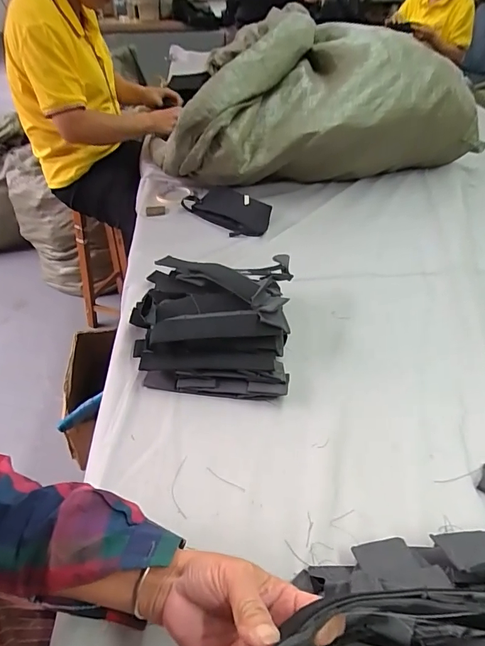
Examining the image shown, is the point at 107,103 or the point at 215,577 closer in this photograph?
the point at 215,577

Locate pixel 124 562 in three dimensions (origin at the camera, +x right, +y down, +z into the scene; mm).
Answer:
(-88, 180, 291)

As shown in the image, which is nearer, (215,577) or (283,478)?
(215,577)

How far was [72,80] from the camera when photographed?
45.56 inches

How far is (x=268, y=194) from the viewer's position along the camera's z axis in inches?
42.38

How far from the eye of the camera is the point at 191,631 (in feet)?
0.855

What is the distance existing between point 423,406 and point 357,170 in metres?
0.757

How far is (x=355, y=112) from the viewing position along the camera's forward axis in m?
0.996

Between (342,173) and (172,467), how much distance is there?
0.902 metres

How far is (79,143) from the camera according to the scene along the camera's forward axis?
1.242 m

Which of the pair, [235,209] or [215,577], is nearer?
[215,577]

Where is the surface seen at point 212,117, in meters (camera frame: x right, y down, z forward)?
(-0.068, -0.438, 0.934)

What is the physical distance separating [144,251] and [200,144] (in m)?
0.311

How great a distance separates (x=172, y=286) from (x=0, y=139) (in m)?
2.232

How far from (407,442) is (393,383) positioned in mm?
92

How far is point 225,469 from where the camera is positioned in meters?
0.467

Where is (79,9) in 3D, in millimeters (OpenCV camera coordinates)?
(-458, -869, 1221)

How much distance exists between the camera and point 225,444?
0.495 m

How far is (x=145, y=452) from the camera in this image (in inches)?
19.07

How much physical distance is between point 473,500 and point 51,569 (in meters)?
0.431

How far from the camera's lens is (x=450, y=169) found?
3.950ft

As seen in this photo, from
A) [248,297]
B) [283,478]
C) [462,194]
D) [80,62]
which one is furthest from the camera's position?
[80,62]

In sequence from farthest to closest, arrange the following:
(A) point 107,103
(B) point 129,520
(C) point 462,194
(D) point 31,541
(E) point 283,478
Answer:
1. (A) point 107,103
2. (C) point 462,194
3. (E) point 283,478
4. (B) point 129,520
5. (D) point 31,541
